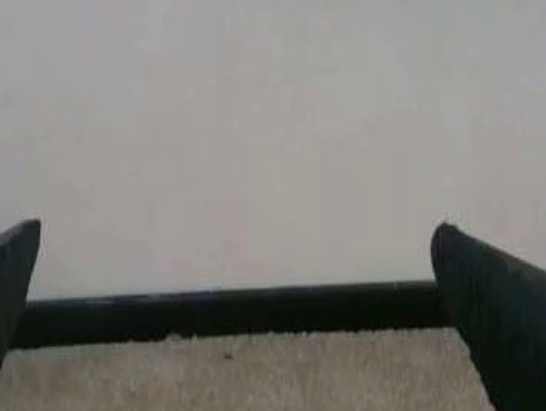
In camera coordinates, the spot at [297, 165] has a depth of 56.1 centimetres.
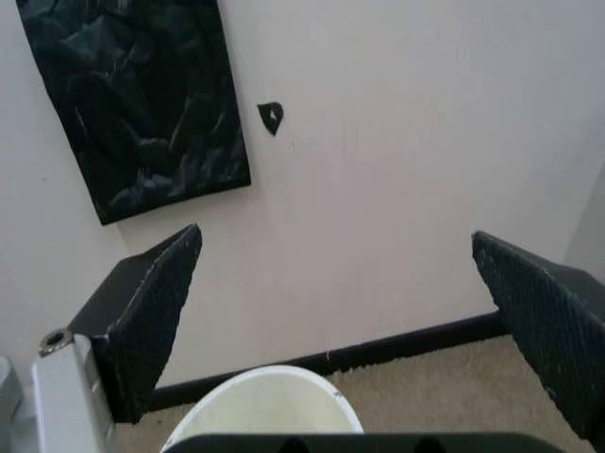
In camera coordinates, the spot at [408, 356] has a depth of 74.3 centimetres.
